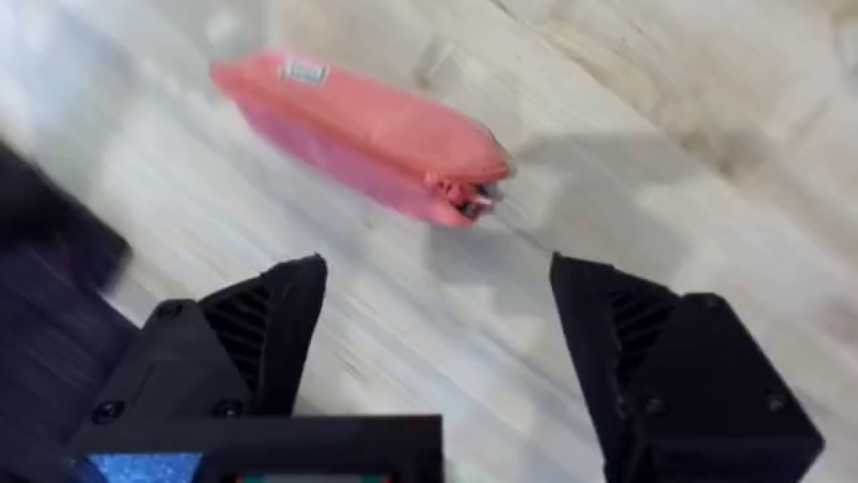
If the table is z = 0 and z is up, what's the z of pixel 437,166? 8.8 centimeters
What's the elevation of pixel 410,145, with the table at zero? 8.4 centimeters
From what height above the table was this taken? 42.0 centimeters
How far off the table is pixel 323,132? 8.7 centimeters
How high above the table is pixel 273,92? 8.3 centimeters
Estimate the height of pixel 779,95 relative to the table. 0.0 centimeters
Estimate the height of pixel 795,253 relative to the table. 0.0 centimeters
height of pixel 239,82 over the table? 8.7 centimeters
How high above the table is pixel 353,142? 8.7 centimeters
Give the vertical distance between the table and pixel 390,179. 7.8 centimeters
